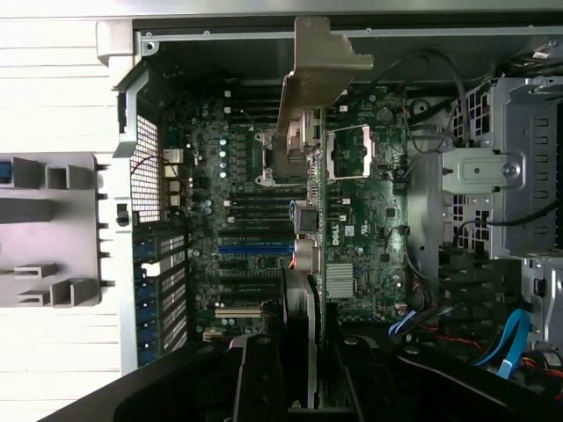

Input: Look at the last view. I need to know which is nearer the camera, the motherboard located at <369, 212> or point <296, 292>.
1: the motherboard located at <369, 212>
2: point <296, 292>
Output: 2: point <296, 292>
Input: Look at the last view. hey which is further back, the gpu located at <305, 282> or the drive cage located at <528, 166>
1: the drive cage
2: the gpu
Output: 1: the drive cage
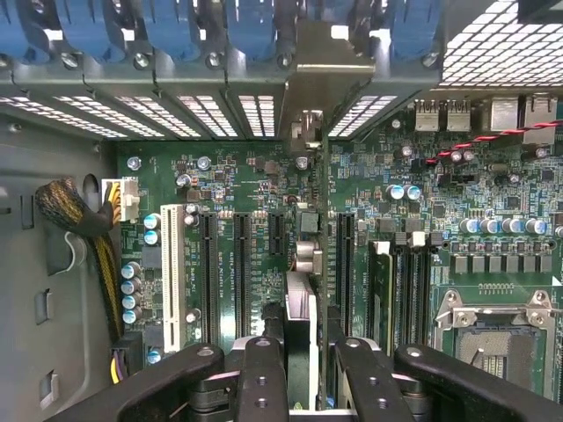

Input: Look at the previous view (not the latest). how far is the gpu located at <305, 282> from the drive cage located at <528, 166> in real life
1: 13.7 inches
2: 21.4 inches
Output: 1: 13.7 inches
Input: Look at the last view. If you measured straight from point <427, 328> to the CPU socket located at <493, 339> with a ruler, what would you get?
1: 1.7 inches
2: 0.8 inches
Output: 1: 1.7 inches
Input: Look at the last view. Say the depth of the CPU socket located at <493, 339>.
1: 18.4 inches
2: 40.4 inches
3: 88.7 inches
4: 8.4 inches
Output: 4: 8.4 inches
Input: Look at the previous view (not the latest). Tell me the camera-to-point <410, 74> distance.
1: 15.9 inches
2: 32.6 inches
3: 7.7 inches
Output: 1: 15.9 inches
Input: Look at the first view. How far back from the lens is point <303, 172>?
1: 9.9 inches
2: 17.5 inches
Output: 2: 17.5 inches
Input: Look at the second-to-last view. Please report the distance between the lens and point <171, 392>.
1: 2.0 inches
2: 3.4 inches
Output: 2: 3.4 inches
